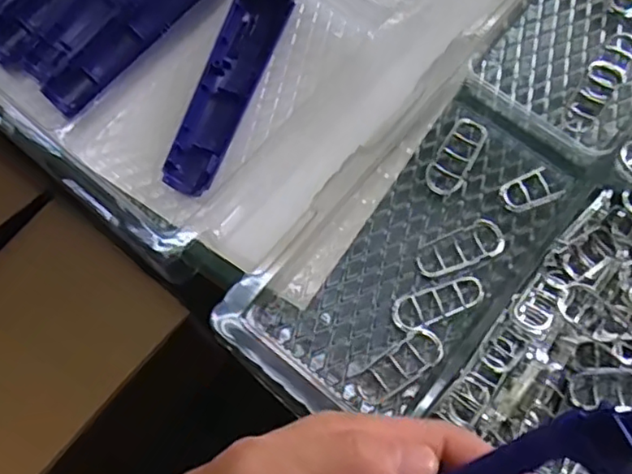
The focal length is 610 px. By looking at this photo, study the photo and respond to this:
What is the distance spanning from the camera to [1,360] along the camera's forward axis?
513mm

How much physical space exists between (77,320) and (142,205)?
203 millimetres

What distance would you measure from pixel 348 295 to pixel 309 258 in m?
0.031

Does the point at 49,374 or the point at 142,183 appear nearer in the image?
the point at 142,183

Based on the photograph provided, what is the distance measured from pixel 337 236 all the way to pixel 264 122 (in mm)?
93

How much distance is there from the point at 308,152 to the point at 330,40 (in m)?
0.082

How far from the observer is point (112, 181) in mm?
382

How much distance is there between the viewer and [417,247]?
36.1 centimetres

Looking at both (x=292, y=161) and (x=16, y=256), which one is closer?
(x=292, y=161)

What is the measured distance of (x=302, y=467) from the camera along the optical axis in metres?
0.201

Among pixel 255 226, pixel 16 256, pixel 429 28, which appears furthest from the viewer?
pixel 16 256

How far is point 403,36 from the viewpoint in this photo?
0.408 m

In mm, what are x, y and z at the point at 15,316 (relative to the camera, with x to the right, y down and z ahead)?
(-253, 67, 514)

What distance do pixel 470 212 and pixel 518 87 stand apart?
0.308ft

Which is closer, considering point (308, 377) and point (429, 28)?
point (308, 377)

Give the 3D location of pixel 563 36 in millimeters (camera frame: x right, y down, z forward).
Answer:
(165, -133, 406)

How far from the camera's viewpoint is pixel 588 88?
0.388 metres

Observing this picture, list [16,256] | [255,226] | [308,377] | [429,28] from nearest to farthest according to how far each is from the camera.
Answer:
[308,377] < [255,226] < [429,28] < [16,256]

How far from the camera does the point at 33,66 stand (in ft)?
1.328

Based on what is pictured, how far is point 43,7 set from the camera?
0.423 m

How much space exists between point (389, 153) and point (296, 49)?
0.338ft

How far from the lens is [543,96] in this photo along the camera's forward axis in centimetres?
39.3

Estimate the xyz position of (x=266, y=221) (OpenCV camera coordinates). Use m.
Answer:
(-0.030, -0.010, 0.375)
